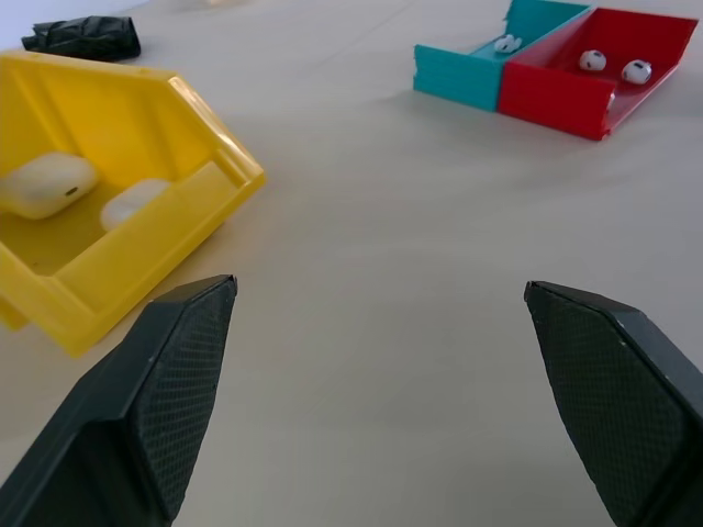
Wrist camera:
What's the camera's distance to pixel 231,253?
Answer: 23 cm
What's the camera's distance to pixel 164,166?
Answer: 24 cm
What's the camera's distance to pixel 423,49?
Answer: 33 cm
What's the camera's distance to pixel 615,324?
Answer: 7 cm
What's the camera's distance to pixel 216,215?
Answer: 20 cm
